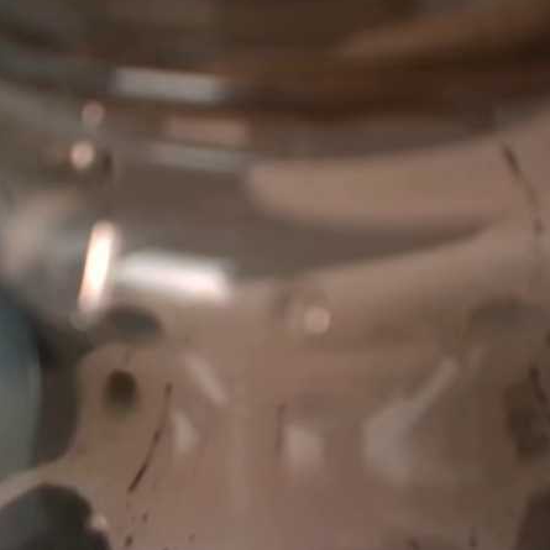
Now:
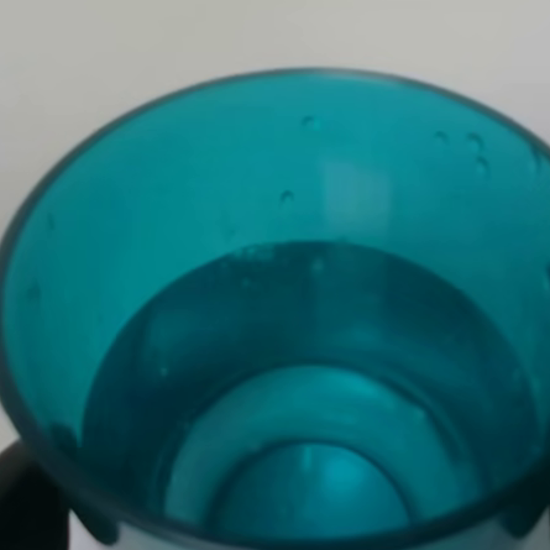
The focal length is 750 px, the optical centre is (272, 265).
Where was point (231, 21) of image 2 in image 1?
out of view
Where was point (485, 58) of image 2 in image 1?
out of view
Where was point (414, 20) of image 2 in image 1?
out of view
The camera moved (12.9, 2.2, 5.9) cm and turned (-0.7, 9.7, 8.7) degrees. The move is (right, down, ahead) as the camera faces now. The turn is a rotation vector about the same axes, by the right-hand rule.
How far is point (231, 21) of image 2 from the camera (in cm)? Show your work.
In image 1: out of view, so can't triangulate
Depth ≈ 28.9 cm
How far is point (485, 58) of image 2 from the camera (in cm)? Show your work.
In image 1: out of view, so can't triangulate
Depth ≈ 26.7 cm
